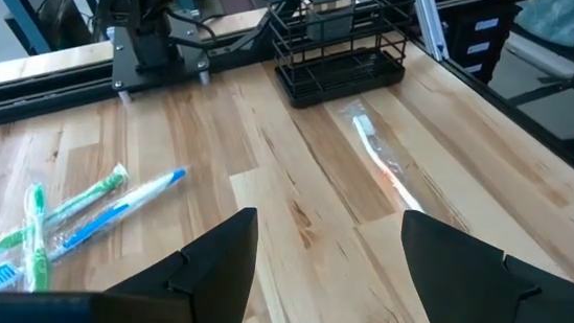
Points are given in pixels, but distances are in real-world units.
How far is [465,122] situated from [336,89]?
154 millimetres

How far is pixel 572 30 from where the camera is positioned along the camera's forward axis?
1773mm

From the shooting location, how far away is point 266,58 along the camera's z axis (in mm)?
499

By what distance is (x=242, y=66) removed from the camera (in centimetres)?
49.7

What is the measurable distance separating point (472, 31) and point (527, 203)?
39.8 centimetres

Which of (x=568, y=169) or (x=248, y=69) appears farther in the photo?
(x=248, y=69)

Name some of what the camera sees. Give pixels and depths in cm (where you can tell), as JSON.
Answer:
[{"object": "wrapped orange-and-white toothbrush", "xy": [384, 163], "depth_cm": 34.0}, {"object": "black wire-mesh holder", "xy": [337, 38]}]

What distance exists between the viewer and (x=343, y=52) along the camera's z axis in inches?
18.16

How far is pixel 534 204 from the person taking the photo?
0.948 feet

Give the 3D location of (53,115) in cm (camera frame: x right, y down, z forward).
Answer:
(-30.3, -6.0, 45.1)

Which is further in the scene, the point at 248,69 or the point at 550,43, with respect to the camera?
the point at 550,43

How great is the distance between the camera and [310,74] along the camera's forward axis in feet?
1.464

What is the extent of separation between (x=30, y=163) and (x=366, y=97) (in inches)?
15.59

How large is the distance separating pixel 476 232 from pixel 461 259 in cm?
24.1

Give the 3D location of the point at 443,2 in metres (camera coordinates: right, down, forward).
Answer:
(0.261, -0.264, 0.555)

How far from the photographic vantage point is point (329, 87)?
1.395ft

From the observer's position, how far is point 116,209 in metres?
0.311

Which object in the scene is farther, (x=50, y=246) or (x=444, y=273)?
(x=50, y=246)
